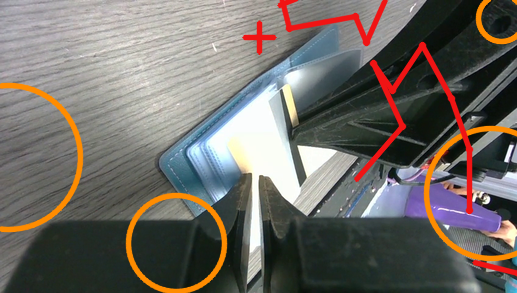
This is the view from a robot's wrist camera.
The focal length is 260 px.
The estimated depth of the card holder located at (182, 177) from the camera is 5.0 inches.
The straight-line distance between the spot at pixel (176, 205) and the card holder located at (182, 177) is 0.7 inches.
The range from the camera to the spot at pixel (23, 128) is 3.2 inches.
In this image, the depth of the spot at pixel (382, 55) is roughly 6.0 inches.
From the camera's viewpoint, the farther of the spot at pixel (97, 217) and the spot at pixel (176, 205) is the spot at pixel (176, 205).
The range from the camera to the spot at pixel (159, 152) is 4.7 inches.
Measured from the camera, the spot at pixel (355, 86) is 6.2 inches away.
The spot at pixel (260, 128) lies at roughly 6.0 inches from the camera.
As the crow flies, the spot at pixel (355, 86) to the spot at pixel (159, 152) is 4.6 inches.
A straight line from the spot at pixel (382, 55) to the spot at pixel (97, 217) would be 6.6 inches long.
